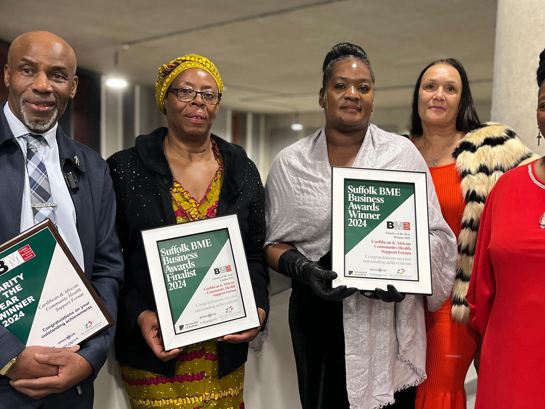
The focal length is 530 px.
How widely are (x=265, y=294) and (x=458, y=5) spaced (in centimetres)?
618

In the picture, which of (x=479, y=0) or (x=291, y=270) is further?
(x=479, y=0)

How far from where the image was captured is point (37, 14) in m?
7.80

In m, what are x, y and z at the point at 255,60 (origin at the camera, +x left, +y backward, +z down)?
(0.34, -10.60, -2.87)

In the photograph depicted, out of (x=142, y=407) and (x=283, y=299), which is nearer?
(x=142, y=407)

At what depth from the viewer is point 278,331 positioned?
2.56 meters

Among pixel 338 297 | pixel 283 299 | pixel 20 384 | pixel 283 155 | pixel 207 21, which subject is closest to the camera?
pixel 20 384

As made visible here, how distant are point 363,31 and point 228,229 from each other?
717cm

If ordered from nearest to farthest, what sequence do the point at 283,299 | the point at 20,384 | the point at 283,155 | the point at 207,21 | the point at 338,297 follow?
the point at 20,384 < the point at 338,297 < the point at 283,155 < the point at 283,299 < the point at 207,21

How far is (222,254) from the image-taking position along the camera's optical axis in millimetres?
1796

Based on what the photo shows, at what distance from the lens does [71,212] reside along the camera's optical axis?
1.64 metres

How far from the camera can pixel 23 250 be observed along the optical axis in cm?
145

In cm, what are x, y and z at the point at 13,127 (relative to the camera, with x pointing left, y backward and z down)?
(78, -161, -23)

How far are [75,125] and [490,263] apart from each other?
1092 cm

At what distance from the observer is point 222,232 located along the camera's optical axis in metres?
1.79

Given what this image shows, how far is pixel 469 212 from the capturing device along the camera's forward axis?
7.16ft

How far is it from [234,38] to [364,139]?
24.0 ft

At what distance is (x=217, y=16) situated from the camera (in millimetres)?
7763

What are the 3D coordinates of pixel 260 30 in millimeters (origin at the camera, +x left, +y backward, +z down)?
(195, -8348, -2740)

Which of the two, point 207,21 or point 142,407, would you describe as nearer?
point 142,407

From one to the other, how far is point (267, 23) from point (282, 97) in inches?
302

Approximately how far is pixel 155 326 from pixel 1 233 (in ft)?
1.83

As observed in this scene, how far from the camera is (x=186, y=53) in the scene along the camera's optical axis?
33.3 ft
